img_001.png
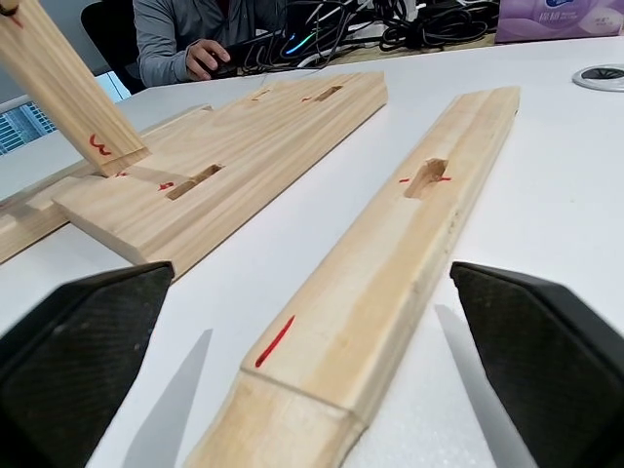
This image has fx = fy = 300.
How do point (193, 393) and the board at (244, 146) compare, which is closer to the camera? point (193, 393)
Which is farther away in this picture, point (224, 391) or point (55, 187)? point (55, 187)
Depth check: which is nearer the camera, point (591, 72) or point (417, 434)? point (417, 434)
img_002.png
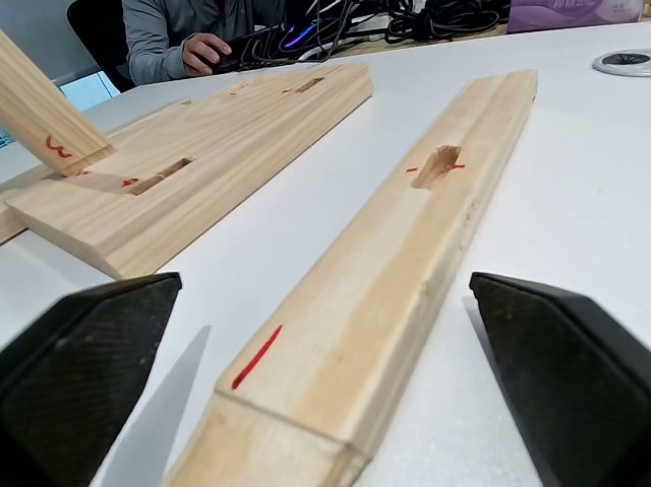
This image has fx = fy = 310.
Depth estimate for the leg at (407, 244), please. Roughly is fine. 4 inches
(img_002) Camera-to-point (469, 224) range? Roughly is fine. 4 inches
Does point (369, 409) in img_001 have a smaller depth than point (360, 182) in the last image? yes
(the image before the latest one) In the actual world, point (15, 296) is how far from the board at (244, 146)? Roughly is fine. 7 inches
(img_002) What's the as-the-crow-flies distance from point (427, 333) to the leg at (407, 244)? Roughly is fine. 1 inch
